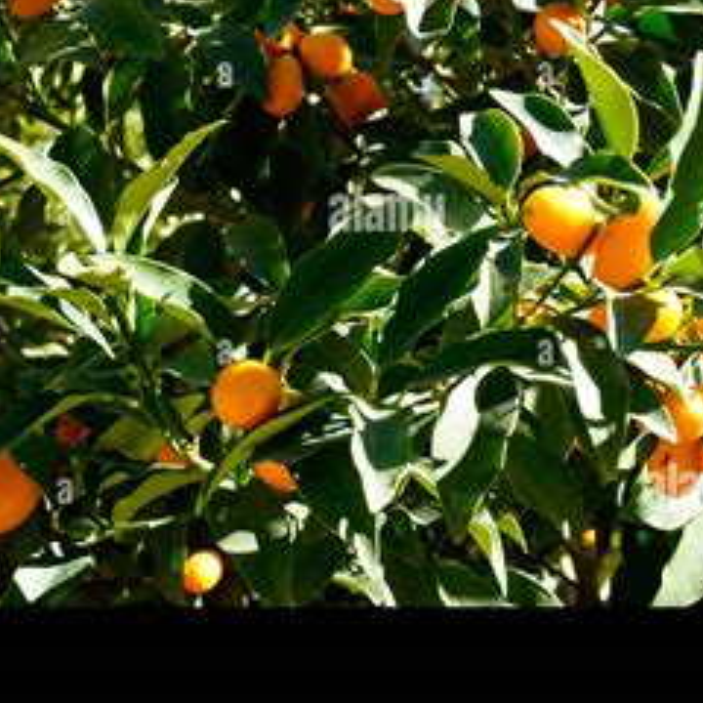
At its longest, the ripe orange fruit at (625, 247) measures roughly 4 centimeters.
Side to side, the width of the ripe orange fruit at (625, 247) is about 2 centimeters.
